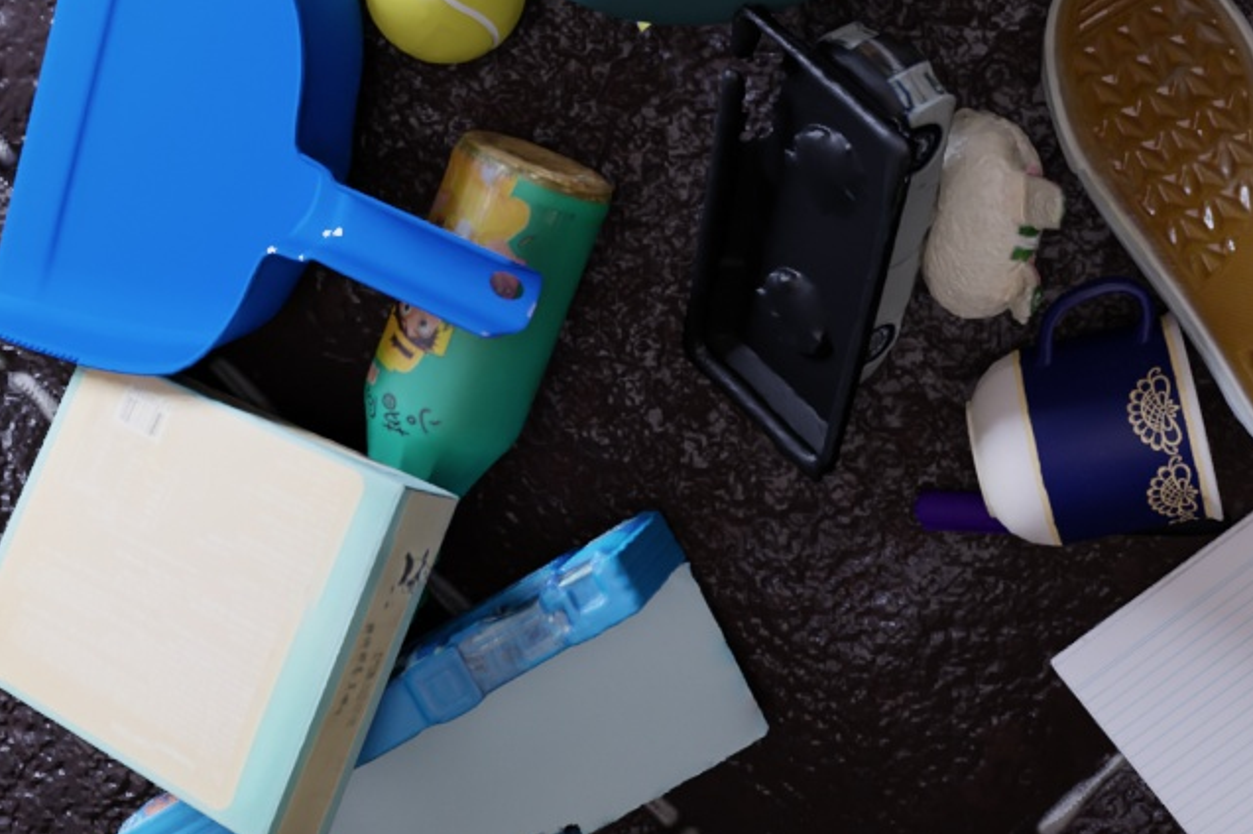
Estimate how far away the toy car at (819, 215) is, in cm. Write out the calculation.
Edges: (867, 28), (783, 451)
Physical size across the line of sight ~ 16.8 cm
Apparent size = sqrt((867 - 783)**2 + (451 - 28)**2) = 431 px
Focal length ~ 1800 px
Depth = focal length * physical size / apparent size = 1800 * 16.8 / 431 = 70.2 cm
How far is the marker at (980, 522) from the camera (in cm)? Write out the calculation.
Edges: (912, 508), (1218, 530)
Physical size across the line of sight ~ 13.1 cm
Apparent size = sqrt((1218 - 912)**2 + (530 - 508)**2) = 307 px
Depth = focal length * physical size / apparent size = 1800 * 13.1 / 307 = 76.8 cm
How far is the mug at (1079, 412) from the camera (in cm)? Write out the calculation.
Edges: (1087, 283), (1136, 534)
Physical size across the line of sight ~ 10.2 cm
Apparent size = sqrt((1136 - 1087)**2 + (534 - 283)**2) = 256 px
Depth = focal length * physical size / apparent size = 1800 * 10.2 / 256 = 71.7 cm
